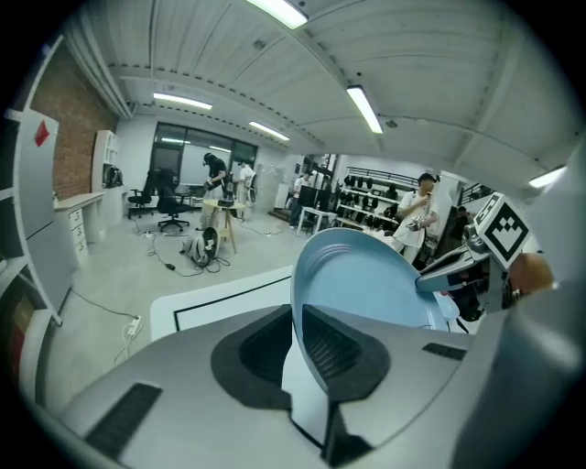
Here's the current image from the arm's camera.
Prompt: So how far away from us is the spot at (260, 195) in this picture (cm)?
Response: 503.6 cm

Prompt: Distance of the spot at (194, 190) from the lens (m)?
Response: 3.778 m

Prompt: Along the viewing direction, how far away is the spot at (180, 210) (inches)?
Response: 85.6 in

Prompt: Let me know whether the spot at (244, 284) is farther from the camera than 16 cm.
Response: yes

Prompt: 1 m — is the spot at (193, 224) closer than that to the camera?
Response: no

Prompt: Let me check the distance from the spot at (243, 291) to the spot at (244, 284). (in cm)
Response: 2.7 cm

